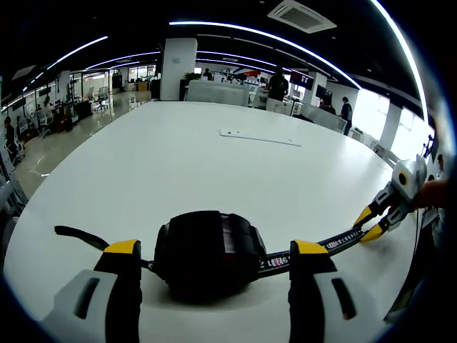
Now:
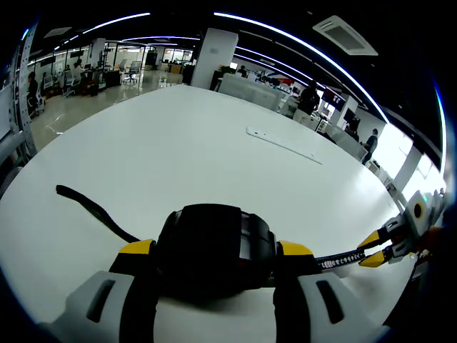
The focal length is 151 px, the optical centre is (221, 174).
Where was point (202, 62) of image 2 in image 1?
[167, 74]
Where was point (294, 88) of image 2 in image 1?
[261, 79]
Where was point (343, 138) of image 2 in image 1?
[320, 115]
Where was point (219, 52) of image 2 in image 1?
[181, 60]
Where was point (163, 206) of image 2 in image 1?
[155, 224]
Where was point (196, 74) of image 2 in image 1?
[163, 87]
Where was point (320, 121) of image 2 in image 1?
[294, 104]
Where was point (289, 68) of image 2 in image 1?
[252, 60]
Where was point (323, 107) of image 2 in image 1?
[293, 90]
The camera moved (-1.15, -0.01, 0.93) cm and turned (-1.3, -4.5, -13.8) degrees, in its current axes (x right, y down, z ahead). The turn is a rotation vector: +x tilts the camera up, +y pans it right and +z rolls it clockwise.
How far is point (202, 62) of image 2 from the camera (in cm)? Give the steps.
In image 1: (167, 74)
Lens distortion: too large to triangulate
Depth ≈ 391.1 cm
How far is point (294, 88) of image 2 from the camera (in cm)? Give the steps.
In image 1: (261, 79)
Lens distortion: too large to triangulate
Depth ≈ 502.4 cm
